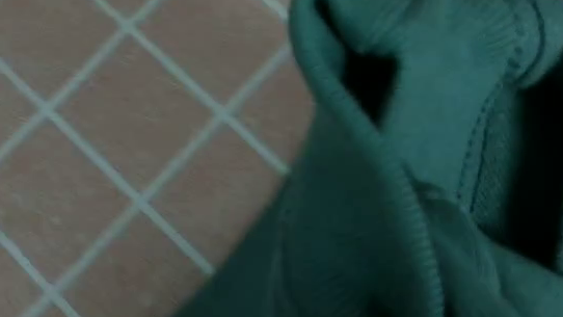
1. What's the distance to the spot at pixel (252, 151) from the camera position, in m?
0.321 m, roughly.
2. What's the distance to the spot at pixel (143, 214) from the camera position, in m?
0.321 m, roughly.
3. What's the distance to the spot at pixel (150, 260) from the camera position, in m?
0.315 m, roughly.
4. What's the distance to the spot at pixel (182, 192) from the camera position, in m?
0.321 m, roughly.
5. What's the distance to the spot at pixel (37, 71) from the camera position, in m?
0.349 m, roughly.
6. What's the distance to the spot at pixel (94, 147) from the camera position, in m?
0.333 m, roughly.
